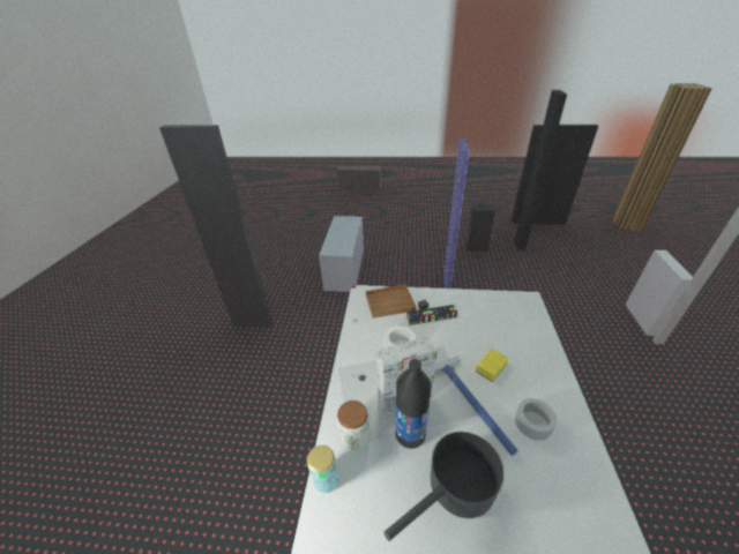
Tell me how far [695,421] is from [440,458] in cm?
180.2

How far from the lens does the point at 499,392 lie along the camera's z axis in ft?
3.690

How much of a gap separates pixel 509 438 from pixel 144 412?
199.3 centimetres

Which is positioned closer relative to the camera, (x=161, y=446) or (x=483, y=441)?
(x=483, y=441)

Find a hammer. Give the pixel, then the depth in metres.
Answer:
(475, 403), 1.071 metres

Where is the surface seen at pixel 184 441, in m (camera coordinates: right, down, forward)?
(-0.981, 0.871, 1.894)

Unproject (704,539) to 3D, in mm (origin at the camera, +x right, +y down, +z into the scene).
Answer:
(1387, 1086, 1479)

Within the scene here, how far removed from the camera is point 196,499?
1.667 metres

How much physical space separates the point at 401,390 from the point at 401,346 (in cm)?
15.6

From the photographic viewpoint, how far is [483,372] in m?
1.164

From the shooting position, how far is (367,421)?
0.961 m

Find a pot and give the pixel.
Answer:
[462, 477]

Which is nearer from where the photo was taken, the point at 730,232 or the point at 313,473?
the point at 313,473

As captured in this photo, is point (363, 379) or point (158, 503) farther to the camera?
point (158, 503)

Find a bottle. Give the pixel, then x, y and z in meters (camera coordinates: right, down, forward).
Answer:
(412, 405), at (0.105, 0.312, 0.867)

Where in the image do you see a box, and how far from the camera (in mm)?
[431,314], 1367 mm

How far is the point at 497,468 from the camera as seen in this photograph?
890mm

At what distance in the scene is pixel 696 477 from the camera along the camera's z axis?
166.9 cm

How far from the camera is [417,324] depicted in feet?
4.509

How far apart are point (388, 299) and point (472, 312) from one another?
13.46 inches

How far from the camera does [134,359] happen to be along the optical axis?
7.727 feet
